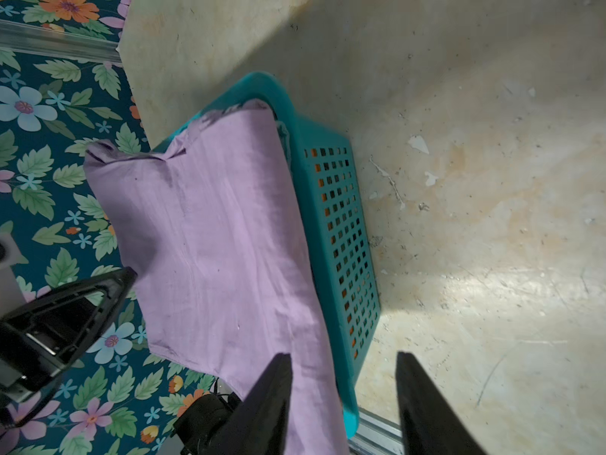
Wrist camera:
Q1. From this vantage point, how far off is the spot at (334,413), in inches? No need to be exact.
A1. Around 5 inches.

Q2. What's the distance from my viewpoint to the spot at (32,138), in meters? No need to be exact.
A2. Around 0.59 meters.

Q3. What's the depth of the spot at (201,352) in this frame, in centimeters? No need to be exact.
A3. Around 29 centimeters.

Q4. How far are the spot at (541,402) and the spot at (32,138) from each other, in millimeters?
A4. Around 902 millimeters.

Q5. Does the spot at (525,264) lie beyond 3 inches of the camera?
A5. Yes.

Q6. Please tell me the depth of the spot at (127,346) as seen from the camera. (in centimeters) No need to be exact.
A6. Around 68 centimeters.

